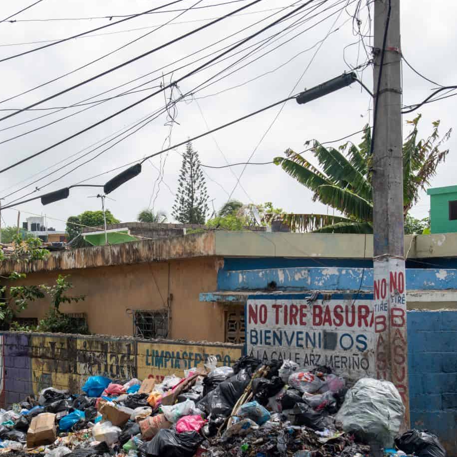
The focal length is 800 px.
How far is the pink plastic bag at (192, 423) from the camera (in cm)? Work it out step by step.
Edges: (175, 424), (206, 421)
True span ≈ 37.0 cm
Span in pixels = √((206 − 175)² + (424 − 421)²) = 31 px
Depth = focal length × true span ÷ span in pixels = 800 × 37.0 ÷ 31 = 954.8 cm
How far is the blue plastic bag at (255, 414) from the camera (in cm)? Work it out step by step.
Edges: (240, 406), (270, 418)
True span ≈ 36.1 cm
Span in pixels = √((270 − 240)² + (418 − 406)²) = 32 px
Depth = focal length × true span ÷ span in pixels = 800 × 36.1 ÷ 32 = 902.5 cm
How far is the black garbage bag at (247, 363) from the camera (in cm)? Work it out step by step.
Edges: (233, 365), (261, 365)
True span ≈ 36.8 cm
Span in pixels = 261 − 233 = 28 px
Depth = focal length × true span ÷ span in pixels = 800 × 36.8 ÷ 28 = 1051.4 cm
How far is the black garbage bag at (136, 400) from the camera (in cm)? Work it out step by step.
Edges: (120, 400), (148, 396)
True span ≈ 38.7 cm
Span in pixels = √((148 − 120)² + (400 − 396)²) = 28 px
Depth = focal length × true span ÷ span in pixels = 800 × 38.7 ÷ 28 = 1105.7 cm
